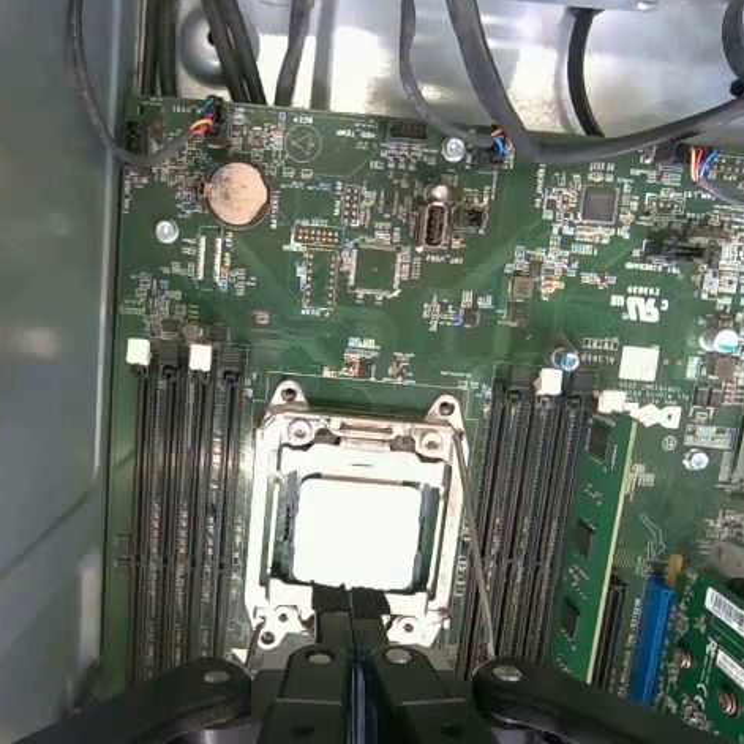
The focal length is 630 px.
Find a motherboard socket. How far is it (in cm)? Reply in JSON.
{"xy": [278, 462], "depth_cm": 22.3}
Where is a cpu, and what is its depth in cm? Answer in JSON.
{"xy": [353, 533], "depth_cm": 22.3}
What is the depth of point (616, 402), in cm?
20.2
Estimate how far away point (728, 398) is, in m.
0.223
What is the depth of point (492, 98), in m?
0.163
